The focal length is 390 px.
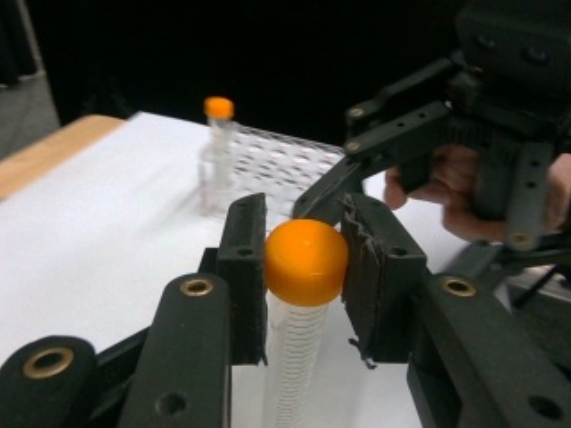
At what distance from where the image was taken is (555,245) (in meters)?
0.140

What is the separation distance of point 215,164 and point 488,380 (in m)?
0.337

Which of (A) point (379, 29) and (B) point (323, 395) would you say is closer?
(B) point (323, 395)

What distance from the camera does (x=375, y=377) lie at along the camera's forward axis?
27.4cm

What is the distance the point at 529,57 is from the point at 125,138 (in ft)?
1.574

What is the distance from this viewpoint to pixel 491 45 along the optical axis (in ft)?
0.542

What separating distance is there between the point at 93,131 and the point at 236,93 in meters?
0.577

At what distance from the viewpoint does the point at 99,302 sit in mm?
300

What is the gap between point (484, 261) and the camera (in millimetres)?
138

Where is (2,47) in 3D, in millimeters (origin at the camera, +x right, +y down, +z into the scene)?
(-1510, -892, 1972)

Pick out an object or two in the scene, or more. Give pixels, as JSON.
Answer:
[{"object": "clear tube", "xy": [300, 295]}]

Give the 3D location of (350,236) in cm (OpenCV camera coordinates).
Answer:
(1.5, 0.5, 8.9)

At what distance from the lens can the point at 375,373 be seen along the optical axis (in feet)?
0.909

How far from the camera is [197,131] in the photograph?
55.0cm

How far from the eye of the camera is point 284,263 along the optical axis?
0.083 meters

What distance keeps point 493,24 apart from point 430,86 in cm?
4.2

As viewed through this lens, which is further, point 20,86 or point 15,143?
point 20,86

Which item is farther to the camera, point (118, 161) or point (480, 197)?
point (118, 161)
